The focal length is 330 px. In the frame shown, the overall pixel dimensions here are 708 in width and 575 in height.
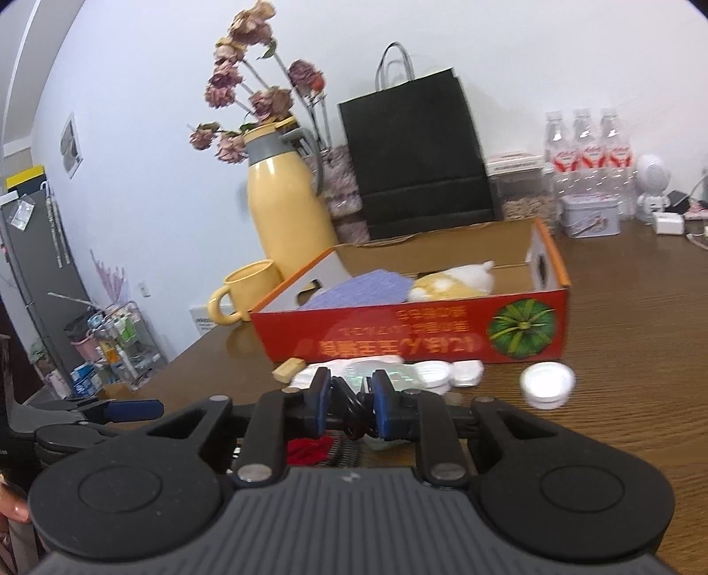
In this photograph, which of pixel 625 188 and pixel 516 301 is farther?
pixel 625 188

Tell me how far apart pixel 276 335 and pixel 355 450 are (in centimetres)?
17.9

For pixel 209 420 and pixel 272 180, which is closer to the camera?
pixel 209 420

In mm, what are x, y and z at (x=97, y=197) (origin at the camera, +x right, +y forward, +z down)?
(-1414, 1366, -543)

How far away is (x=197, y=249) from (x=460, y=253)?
3.280ft

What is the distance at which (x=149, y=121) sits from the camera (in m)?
0.96

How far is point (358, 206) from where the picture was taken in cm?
67.5

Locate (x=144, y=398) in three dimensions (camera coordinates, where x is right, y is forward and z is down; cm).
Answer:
(-30.3, 39.6, 14.9)

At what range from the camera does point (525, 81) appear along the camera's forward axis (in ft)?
1.61

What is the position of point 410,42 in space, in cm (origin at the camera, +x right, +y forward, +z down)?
(12.2, 54.5, -54.0)

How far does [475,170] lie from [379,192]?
0.20 m

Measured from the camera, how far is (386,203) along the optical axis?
641mm

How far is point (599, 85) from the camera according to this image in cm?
41.5

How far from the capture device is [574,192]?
0.51 meters

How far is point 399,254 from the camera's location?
0.51 metres

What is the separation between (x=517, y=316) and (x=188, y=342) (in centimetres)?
156.5

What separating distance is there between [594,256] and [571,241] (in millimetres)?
78

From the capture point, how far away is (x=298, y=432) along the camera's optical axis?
0.09m

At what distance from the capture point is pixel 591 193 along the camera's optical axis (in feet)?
1.58

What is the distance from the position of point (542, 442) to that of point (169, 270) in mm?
1492

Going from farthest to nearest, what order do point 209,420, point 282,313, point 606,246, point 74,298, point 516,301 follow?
point 74,298
point 606,246
point 282,313
point 516,301
point 209,420

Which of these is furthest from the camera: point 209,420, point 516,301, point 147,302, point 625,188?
point 147,302

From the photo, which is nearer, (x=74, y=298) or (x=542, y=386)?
(x=542, y=386)
